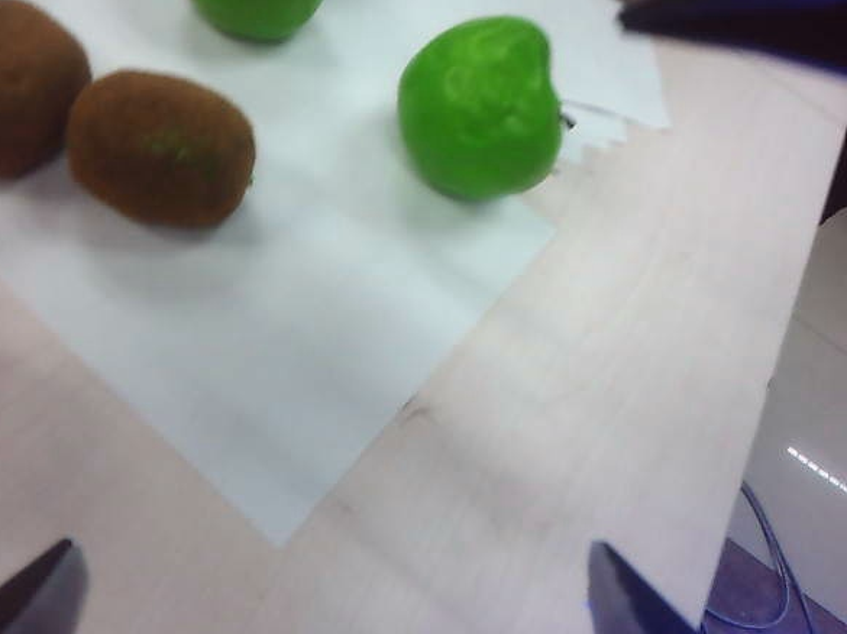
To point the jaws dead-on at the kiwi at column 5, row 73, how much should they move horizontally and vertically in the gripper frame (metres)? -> Left 0.133 m / up 0.032 m.
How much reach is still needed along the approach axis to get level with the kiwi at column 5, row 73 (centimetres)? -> 17.9 cm.
